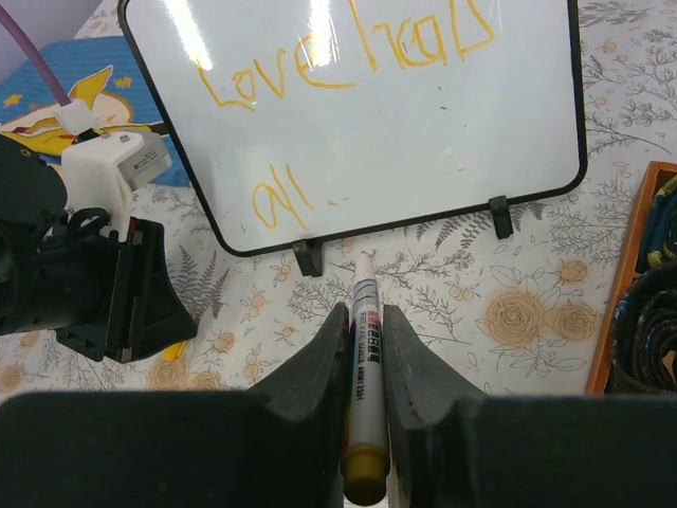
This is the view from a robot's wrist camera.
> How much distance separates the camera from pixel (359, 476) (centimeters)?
8.2
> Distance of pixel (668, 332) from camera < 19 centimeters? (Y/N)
N
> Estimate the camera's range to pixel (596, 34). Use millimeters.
423
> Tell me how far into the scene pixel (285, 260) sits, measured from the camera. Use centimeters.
41.5
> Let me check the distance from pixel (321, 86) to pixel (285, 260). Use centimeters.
15.8
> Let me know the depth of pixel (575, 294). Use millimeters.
320
